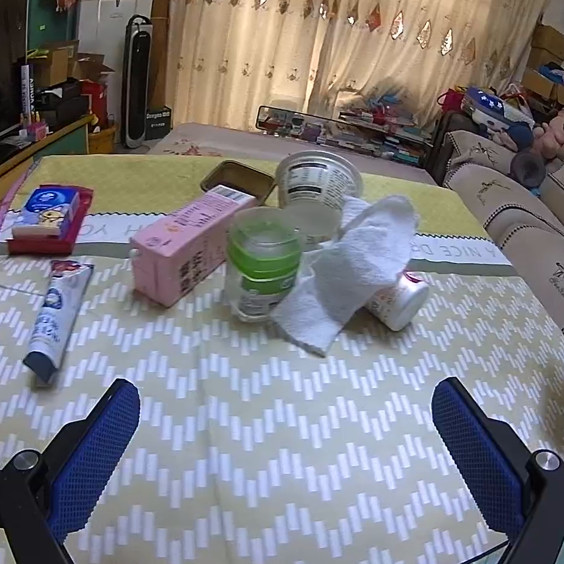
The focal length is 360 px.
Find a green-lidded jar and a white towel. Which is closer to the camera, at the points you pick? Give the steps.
Green-lidded jar: at (263, 249), depth ≈ 23.7 cm
White towel: at (371, 252), depth ≈ 26.6 cm
Depths: 23.7 < 26.6
Closer: green-lidded jar
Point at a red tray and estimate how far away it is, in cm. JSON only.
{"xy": [50, 246], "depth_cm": 28.1}
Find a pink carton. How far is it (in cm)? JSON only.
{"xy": [178, 249], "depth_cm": 24.8}
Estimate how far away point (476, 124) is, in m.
1.968
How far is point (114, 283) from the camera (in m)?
0.275
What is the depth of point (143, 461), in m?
0.175
